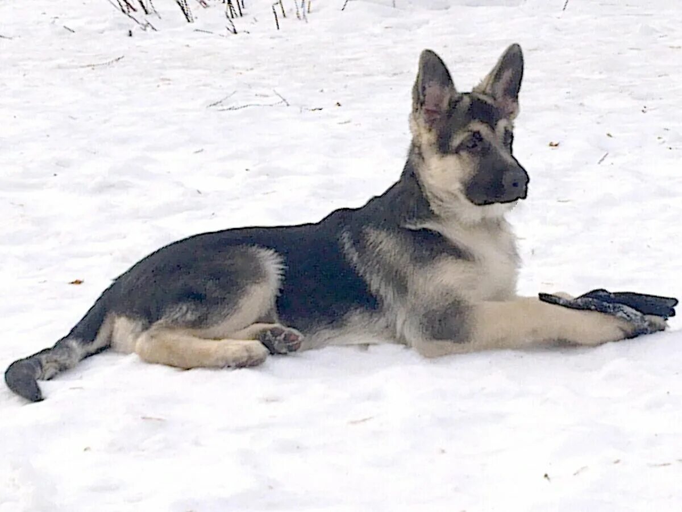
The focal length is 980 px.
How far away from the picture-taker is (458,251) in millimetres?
4773

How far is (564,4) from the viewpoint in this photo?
13336mm

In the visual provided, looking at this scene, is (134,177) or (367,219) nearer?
(367,219)

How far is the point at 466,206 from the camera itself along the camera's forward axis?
15.8 ft

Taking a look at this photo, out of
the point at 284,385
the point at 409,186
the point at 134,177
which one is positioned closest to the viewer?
the point at 284,385

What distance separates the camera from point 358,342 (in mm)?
4895

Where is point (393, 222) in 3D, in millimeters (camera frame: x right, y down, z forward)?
(264, -167, 4945)

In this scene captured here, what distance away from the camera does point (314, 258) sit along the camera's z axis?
4945 mm

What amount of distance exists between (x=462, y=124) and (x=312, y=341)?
4.25 ft

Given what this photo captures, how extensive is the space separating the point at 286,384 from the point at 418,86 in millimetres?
1657

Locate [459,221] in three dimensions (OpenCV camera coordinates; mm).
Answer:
(584, -172, 4848)

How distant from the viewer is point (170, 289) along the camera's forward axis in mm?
4789

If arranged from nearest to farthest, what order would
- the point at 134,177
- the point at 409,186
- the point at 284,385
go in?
the point at 284,385, the point at 409,186, the point at 134,177

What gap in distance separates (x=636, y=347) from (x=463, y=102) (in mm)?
1457

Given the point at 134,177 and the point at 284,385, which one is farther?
the point at 134,177

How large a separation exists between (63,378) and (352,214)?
5.52 feet

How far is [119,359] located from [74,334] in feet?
0.87

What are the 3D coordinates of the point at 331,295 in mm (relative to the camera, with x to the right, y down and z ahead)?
(-50, 197, 4910)

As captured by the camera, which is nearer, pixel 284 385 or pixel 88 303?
pixel 284 385

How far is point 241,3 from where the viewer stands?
14.4m

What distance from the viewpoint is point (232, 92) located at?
10.5 metres

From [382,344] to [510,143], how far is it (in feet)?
3.90

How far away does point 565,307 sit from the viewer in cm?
464
